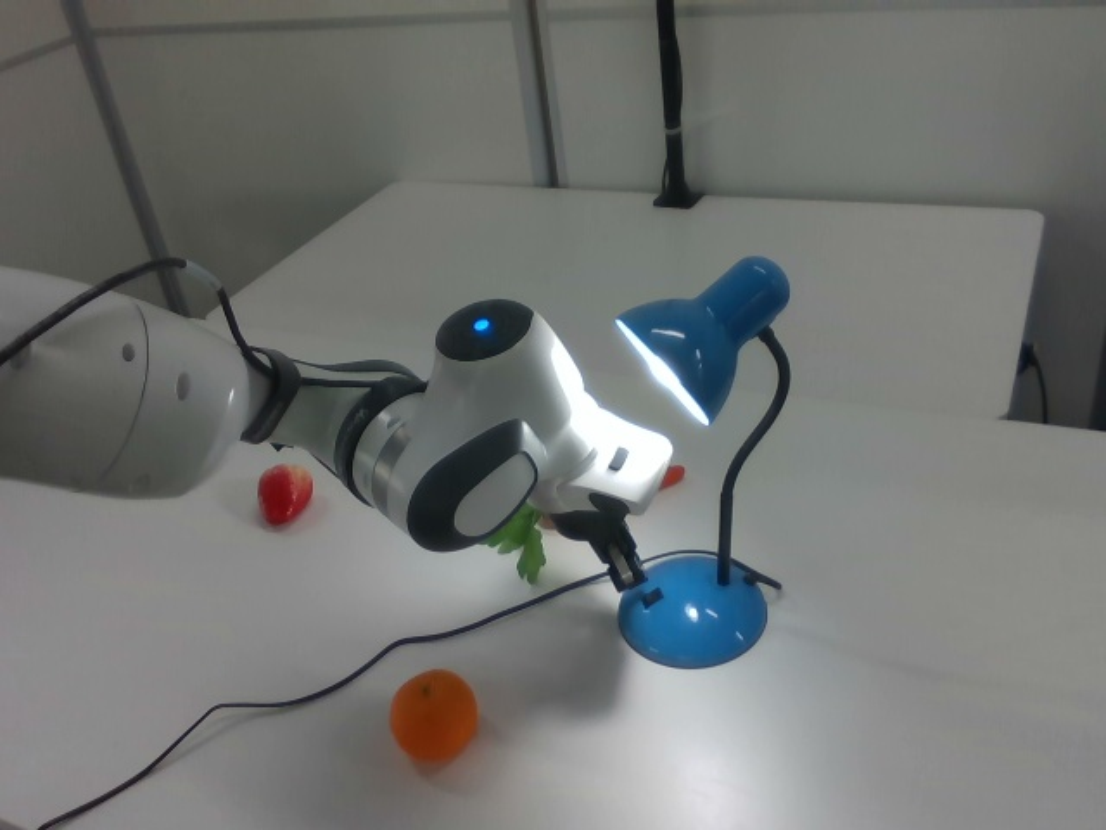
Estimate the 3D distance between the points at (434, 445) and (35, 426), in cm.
26.8
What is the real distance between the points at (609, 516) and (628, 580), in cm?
6.4
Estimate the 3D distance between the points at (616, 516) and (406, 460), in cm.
21.5
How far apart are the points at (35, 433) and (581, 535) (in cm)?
45.9
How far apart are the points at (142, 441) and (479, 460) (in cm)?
24.0
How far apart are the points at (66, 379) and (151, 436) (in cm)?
5.0
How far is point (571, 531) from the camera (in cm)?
86.1
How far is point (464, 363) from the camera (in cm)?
70.7
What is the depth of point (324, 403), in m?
0.760
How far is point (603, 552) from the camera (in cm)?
87.7
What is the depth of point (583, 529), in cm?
85.6
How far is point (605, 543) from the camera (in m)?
0.873
